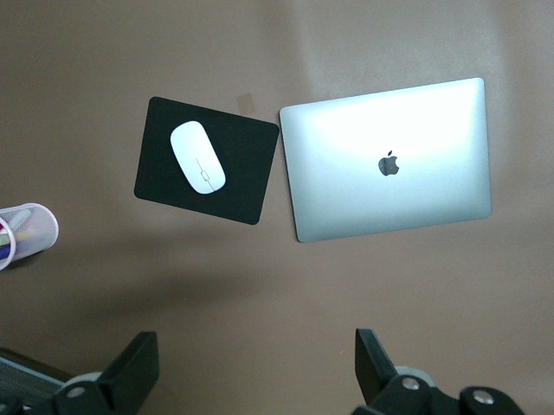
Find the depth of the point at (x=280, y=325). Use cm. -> 56.0 centimetres
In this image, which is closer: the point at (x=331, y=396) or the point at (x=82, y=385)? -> the point at (x=82, y=385)
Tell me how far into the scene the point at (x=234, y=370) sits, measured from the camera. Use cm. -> 57.7 centimetres
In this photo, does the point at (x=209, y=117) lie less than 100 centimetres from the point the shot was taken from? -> yes
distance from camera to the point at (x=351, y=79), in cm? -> 49.5 centimetres
